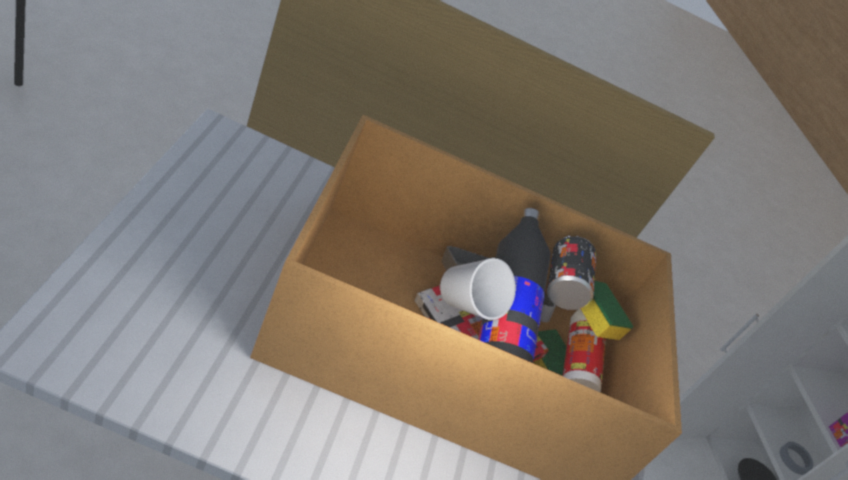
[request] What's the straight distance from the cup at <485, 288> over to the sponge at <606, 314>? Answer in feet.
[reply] 0.8
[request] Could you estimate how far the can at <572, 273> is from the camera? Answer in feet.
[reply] 4.1
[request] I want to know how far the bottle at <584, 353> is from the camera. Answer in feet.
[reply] 4.3
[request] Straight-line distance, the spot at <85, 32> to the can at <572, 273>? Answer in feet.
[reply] 7.8
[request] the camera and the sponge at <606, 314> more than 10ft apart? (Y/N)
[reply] N
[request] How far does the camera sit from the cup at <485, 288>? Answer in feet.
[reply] 4.0
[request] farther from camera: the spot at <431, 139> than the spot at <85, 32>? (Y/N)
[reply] N
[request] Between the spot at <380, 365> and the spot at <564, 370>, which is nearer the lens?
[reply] spot at <380, 365>
